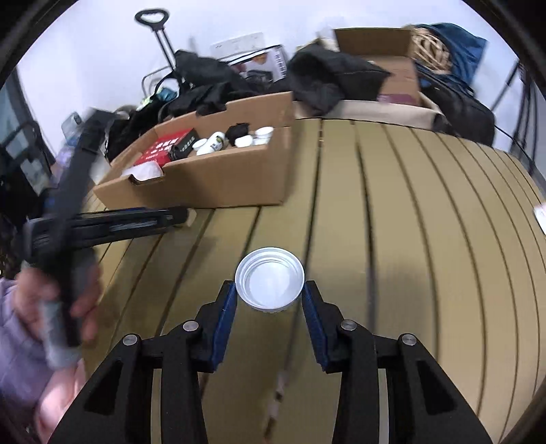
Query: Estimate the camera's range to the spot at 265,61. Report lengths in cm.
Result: 60.8 cm, roughly.
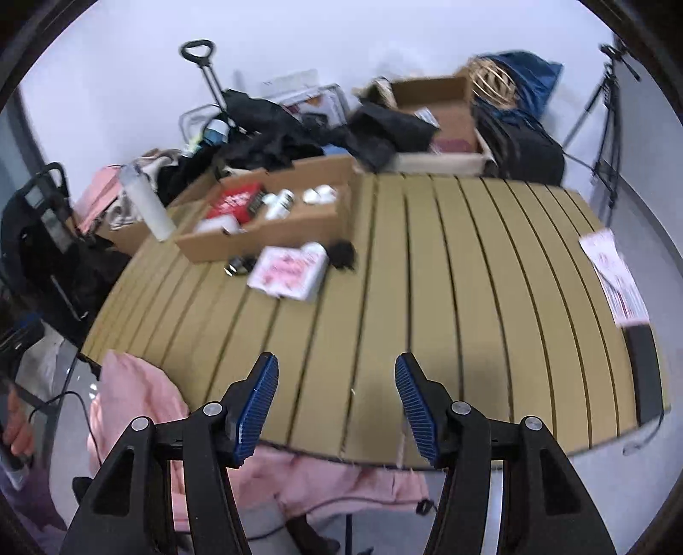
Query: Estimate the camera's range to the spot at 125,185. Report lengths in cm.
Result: 41.8 cm, roughly.
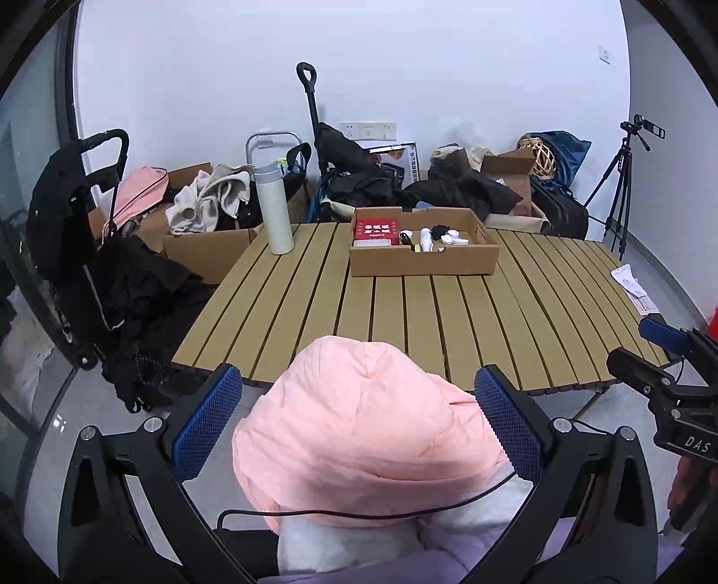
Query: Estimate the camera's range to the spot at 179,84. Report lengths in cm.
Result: 93.1 cm, roughly.
